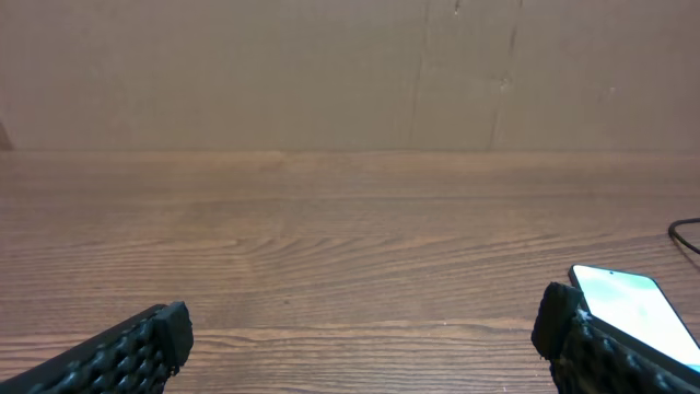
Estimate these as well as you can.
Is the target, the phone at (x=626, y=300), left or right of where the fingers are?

right

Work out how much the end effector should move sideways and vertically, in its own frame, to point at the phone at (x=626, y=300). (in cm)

right 25.3 centimeters, down 15.3 centimeters

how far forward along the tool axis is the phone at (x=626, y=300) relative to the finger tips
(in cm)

approx. 17.8 centimeters

